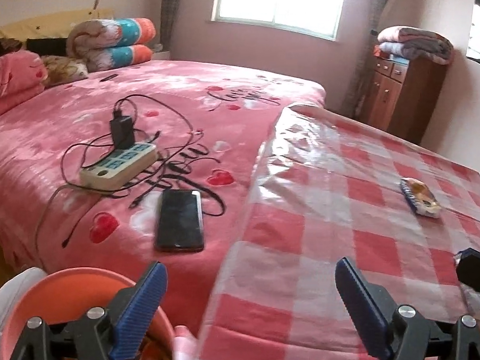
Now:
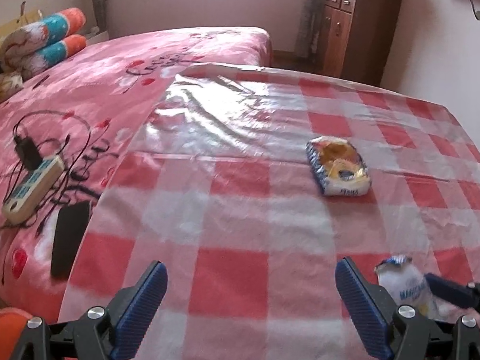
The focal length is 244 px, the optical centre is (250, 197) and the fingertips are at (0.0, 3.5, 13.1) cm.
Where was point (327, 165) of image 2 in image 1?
[415, 195]
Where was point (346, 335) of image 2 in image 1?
[443, 293]
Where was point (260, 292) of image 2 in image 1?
[395, 261]
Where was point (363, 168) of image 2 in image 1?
[435, 201]
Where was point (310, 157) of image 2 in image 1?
[404, 189]
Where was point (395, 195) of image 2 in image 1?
[452, 223]
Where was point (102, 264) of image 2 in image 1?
[279, 229]
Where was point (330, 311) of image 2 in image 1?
[432, 278]
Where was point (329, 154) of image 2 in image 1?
[414, 189]
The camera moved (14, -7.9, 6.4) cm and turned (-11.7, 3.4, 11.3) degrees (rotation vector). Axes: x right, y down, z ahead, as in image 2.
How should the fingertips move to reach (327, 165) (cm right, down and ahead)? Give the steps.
Same point in image 1: (415, 195)
Lens distortion: too large to triangulate
Depth by eye ≈ 24.5 cm
Right of the camera ≈ 8.0 cm
Down from the camera ≈ -3.3 cm
Offset = (right, down, depth) - fingertips = (8.0, -3.3, 24.5) - (0.0, 3.5, 13.1) = (8.0, -6.8, 11.4) cm
Between the fingers? no
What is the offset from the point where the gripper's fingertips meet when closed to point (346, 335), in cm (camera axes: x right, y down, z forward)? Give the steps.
Same point in image 1: (443, 293)
Lens distortion: noticeable, but triangulation still works here
Without the rotation = (443, 293) rotated by (11.7, -3.4, -11.3) degrees = (422, 202)
Shift in y = 202 - 335 = -133 px
Pixels from centre = 202 - 197 = 5 px
Depth = (focal length · move down - pixels from centre · move ahead) / shift = (244 · (-7.9) - 5 · 6.4) / (-133) = (-1927.6 - 32) / (-133) = -1959.6 / (-133) = 14.7 cm
Right of the camera ≈ 7.0 cm
Down from the camera ≈ 10.1 cm
Offset = (right, down, depth) - fingertips = (7.0, 10.1, 14.7) - (0.0, 3.5, 13.1) = (7.0, 6.6, 1.6) cm
Between the fingers? no
